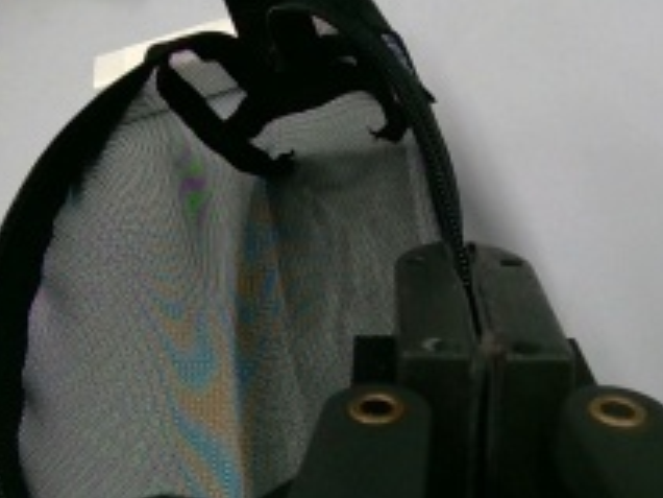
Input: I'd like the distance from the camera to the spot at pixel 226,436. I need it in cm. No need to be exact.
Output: Around 20 cm.
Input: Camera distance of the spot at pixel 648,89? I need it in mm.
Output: Around 214 mm.
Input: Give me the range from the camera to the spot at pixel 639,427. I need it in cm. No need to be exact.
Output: Around 7 cm.
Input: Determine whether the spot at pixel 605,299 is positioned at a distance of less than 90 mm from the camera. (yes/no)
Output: No.
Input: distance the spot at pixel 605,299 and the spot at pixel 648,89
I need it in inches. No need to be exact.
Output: Around 3 in.
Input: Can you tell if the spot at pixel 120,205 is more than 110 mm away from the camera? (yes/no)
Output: Yes.
